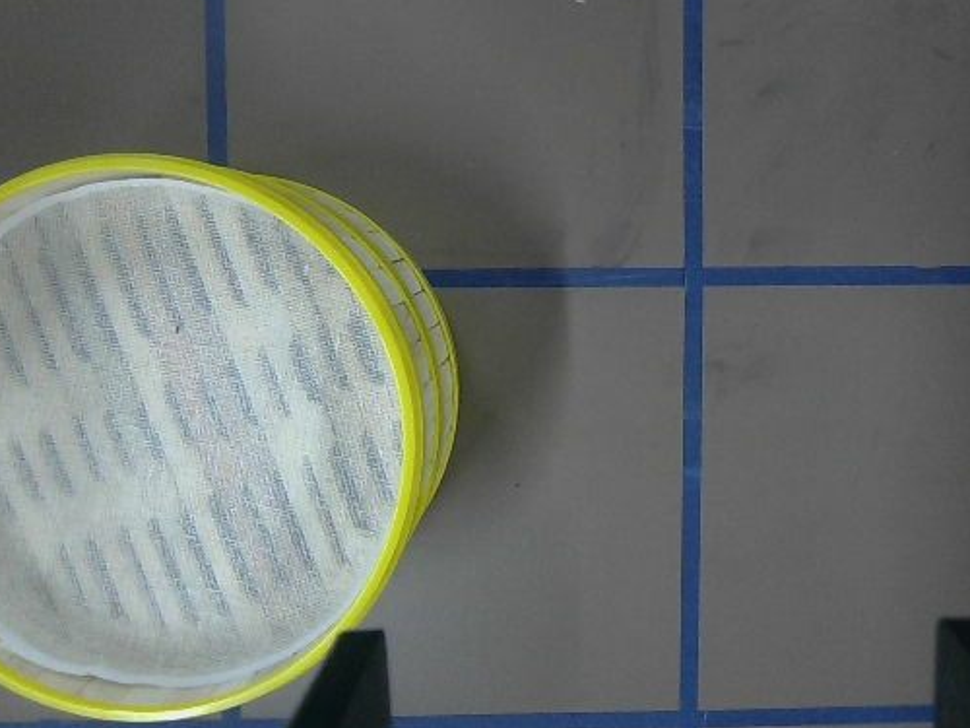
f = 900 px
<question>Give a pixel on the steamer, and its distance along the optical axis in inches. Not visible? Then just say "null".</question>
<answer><189, 428>, 15 in</answer>
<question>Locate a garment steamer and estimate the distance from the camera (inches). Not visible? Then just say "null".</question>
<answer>null</answer>
